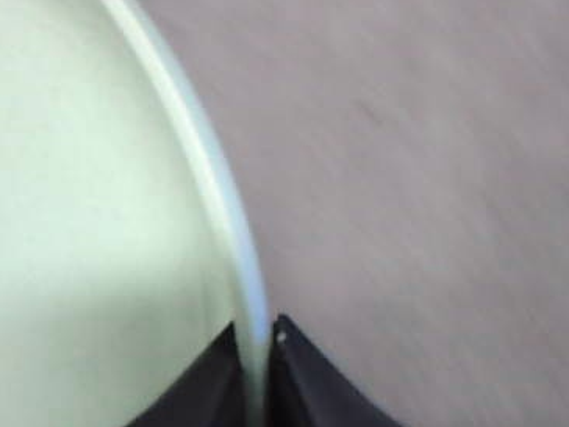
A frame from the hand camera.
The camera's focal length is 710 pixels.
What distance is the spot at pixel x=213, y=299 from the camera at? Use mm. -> 141 mm
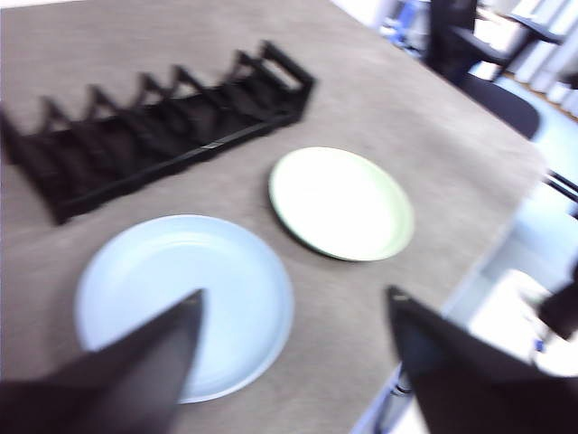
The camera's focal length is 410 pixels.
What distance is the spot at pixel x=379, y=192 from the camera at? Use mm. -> 618 mm
